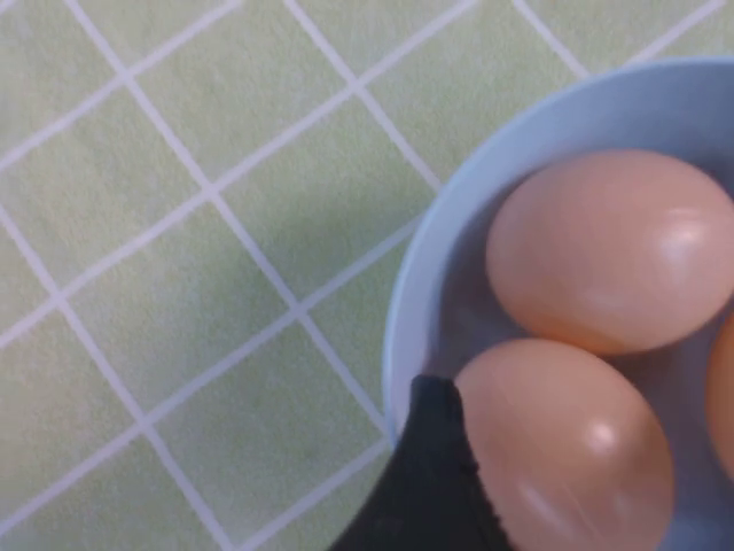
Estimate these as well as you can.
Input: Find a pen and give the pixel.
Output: The camera can't see the pen from here.
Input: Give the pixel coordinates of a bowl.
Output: column 459, row 219
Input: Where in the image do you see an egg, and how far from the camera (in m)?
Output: column 562, row 449, 0.129 m
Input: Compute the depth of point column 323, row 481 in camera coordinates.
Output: 0.185 m
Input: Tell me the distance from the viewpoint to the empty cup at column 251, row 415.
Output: I can't spot any empty cup.
